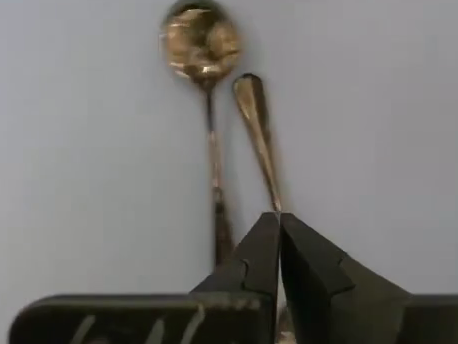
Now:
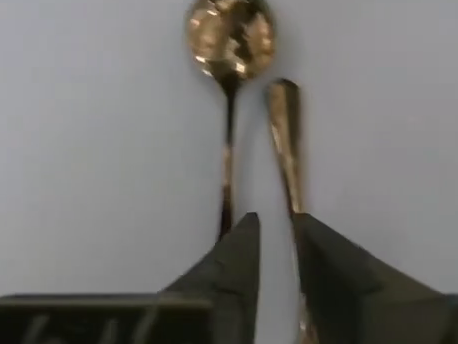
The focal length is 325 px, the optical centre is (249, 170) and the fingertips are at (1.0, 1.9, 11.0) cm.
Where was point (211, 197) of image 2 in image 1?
[201, 196]
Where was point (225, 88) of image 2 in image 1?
[203, 89]
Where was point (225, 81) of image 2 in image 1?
[201, 82]
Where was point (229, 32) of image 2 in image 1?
[195, 40]
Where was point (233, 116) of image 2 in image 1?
[212, 114]
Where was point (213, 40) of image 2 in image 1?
[182, 48]
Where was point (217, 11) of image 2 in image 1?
[182, 23]
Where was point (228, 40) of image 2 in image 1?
[194, 47]
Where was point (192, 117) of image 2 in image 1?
[176, 119]
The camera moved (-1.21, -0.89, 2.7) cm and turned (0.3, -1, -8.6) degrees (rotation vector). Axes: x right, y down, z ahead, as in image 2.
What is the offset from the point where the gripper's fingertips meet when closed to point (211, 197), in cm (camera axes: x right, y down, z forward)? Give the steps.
Same point in image 1: (201, 196)
Lens distortion: small
Without the rotation = (201, 196) rotated by (-0.3, 1, 8.6) degrees = (203, 191)
Disparity in x = 203 − 211 = -8 px, too small to triangulate
Depth by eye ≈ 13.9 cm
Right of the camera = (x − centre x) × depth / focal length = (211 − 249) × 13.9 / 325 = -1.6 cm
Down from the camera = (y − centre y) × depth / focal length = (197 − 170) × 13.9 / 325 = 1.2 cm
From the fingertips = (right, down, depth) − fingertips = (-1.6, 1.2, 13.9) − (1.0, 1.9, 11.0) = (-2.6, -0.7, 2.9) cm
Would closing now pinch that exact spot? no
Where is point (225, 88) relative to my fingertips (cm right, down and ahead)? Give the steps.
Same point in image 1: (203, 89)
Lens distortion: small
Without the rotation = (203, 89) rotated by (-0.3, 1, 8.6) degrees = (221, 85)
Disparity in x = 221 − 225 = -4 px, too small to triangulate
Depth by eye ≈ 13.6 cm
Right of the camera = (x − centre x) × depth / focal length = (225 − 249) × 13.6 / 325 = -1.0 cm
Down from the camera = (y − centre y) × depth / focal length = (88 − 170) × 13.6 / 325 = -3.4 cm
From the fingertips = (right, down, depth) − fingertips = (-1.0, -3.4, 13.6) − (1.0, 1.9, 11.0) = (-2.0, -5.3, 2.6) cm
Would closing now pinch that exact spot? no
